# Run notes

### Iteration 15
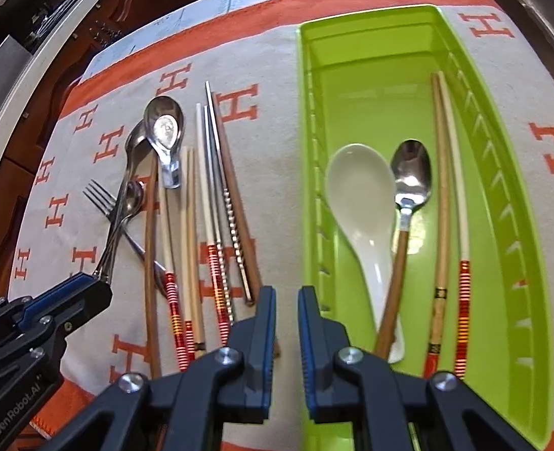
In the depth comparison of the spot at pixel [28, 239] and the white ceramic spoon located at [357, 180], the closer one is the white ceramic spoon located at [357, 180].
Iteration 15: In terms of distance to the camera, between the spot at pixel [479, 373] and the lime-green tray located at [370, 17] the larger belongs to the lime-green tray located at [370, 17].
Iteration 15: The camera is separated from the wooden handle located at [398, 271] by 158 mm.

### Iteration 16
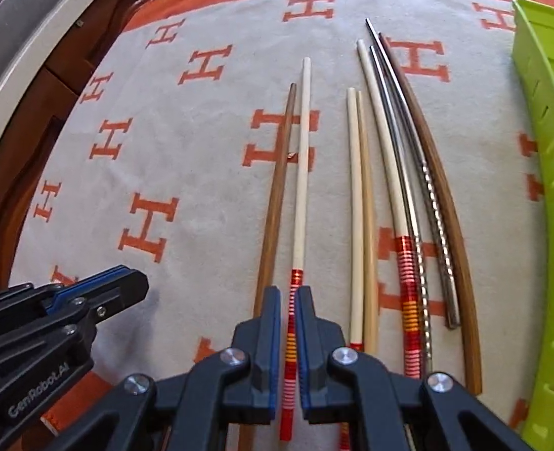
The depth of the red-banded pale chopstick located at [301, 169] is 174 mm.
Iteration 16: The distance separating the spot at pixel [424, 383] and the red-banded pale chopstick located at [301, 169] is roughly 133 mm.
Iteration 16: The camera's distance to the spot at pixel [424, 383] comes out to 66 mm.
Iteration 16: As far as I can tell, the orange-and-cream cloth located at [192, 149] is 212 mm from the camera.
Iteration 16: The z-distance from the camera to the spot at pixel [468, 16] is 176 mm.
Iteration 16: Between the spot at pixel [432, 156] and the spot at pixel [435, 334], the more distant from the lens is the spot at pixel [432, 156].
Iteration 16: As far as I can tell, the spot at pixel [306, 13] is 227 mm from the camera.
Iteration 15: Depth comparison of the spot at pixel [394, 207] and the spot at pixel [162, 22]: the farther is the spot at pixel [162, 22].
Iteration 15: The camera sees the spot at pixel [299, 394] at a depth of 166 mm.
